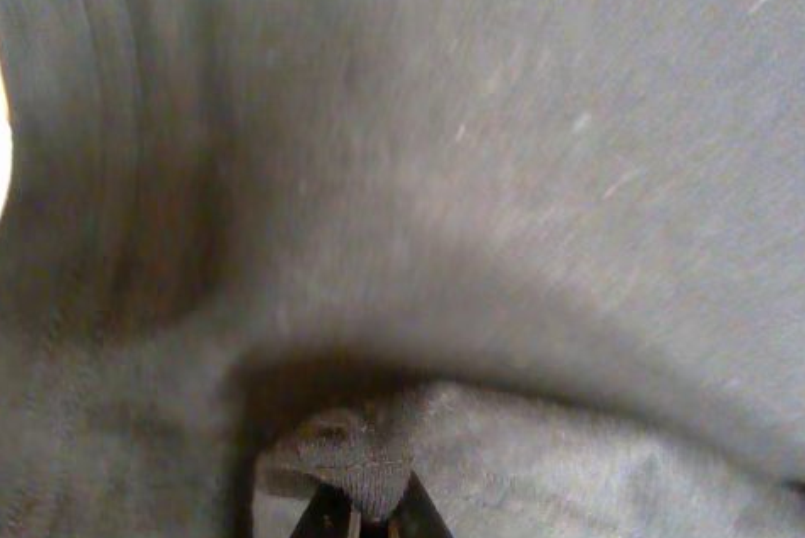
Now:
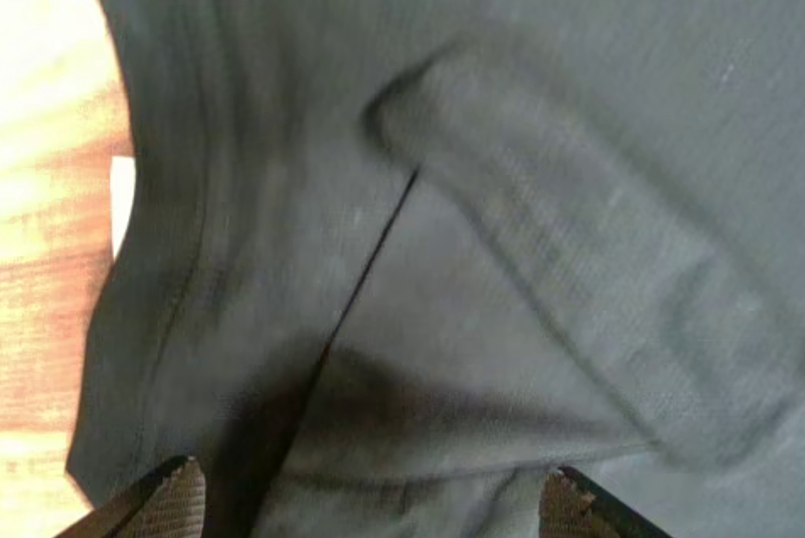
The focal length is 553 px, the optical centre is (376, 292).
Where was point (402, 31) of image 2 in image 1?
out of view
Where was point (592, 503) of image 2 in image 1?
on the gripper
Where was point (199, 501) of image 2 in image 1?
on the gripper
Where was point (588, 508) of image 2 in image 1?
on the gripper
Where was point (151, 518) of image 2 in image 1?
on the gripper
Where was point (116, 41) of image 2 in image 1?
out of view
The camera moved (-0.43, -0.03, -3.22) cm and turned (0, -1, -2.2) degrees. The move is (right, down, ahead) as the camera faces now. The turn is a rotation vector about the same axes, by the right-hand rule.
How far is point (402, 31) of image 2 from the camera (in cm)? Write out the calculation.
Match in image 1: out of view, so can't triangulate
Depth ≈ 14.6 cm
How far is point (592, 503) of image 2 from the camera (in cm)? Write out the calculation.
Match in image 1: it moves with the camera, so can't triangulate
Depth ≈ 7.6 cm
